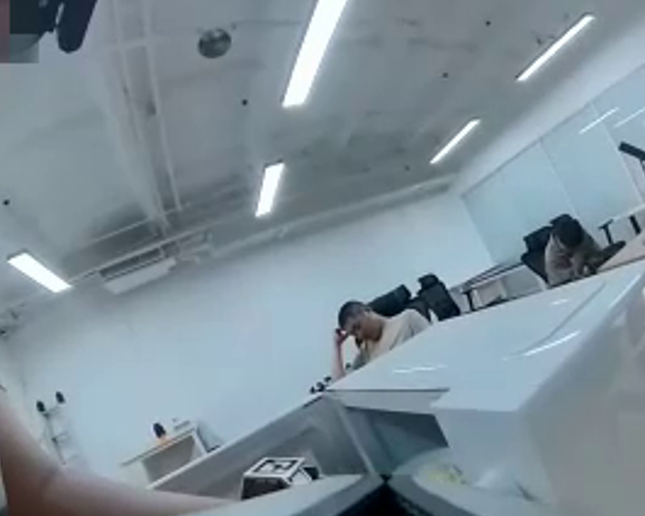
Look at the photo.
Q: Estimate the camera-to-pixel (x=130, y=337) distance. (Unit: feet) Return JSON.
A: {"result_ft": 17.5}
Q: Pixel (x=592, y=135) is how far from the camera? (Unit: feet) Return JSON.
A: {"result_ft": 13.9}
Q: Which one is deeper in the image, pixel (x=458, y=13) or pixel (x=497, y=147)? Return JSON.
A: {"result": "pixel (x=497, y=147)"}
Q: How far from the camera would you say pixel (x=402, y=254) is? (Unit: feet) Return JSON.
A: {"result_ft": 19.8}
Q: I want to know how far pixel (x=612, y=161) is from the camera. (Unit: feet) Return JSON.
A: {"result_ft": 13.3}
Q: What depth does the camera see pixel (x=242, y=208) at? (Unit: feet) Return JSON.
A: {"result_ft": 18.6}
